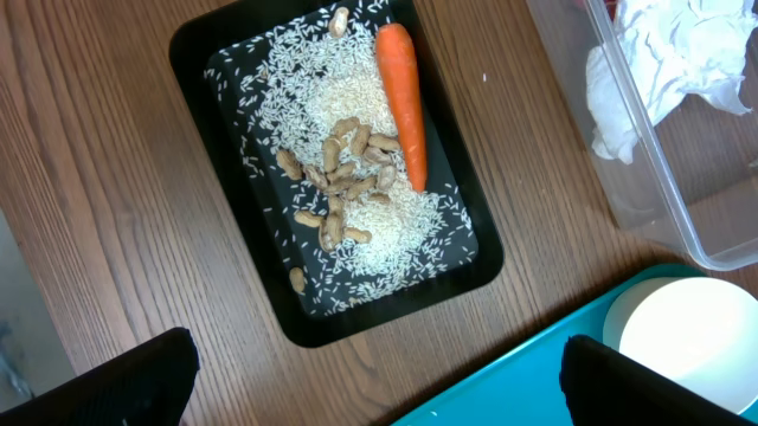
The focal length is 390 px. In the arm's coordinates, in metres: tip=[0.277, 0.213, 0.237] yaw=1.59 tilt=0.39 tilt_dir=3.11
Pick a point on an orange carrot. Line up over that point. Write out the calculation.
Orange carrot: pixel (396, 55)
Going straight down, the gripper lands at: (373, 234)
Offset right in the image ≈ 0.017 m
Offset up in the image ≈ 0.142 m
Image right, in the arm's axes = (cos(yaw), sin(yaw)) = (cos(1.59), sin(1.59)) = (-0.019, 1.000)
Image up, in the arm's axes = (-sin(yaw), cos(yaw)) = (-1.000, -0.019)
Move = offset right × image right + offset up × image up = 0.017 × (-0.019, 1.000) + 0.142 × (-1.000, -0.019) = (-0.142, 0.014) m
Goal = tip + move = (0.277, 0.213) + (-0.142, 0.014) = (0.135, 0.227) m
Distance to move = √((-0.142)² + 0.014²) = 0.143 m
Lined up before the move (within 0.02 m)? 0.143 ≥ 0.02, so no
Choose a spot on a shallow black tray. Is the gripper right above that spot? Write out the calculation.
Shallow black tray: pixel (243, 19)
Going straight down, the gripper lands at: (373, 234)
Offset right in the image ≈ -0.105 m
Offset up in the image ≈ 0.173 m
Image right, in the arm's axes = (cos(yaw), sin(yaw)) = (cos(1.59), sin(1.59)) = (-0.019, 1.000)
Image up, in the arm's axes = (-sin(yaw), cos(yaw)) = (-1.000, -0.019)
Move = offset right × image right + offset up × image up = -0.105 × (-0.019, 1.000) + 0.173 × (-1.000, -0.019) = (-0.171, -0.108) m
Goal = tip + move = (0.277, 0.213) + (-0.171, -0.108) = (0.106, 0.105) m
Distance to move = √((-0.171)² + (-0.108)²) = 0.202 m
Lined up (within 0.02 m)? 0.202 ≥ 0.02, so no
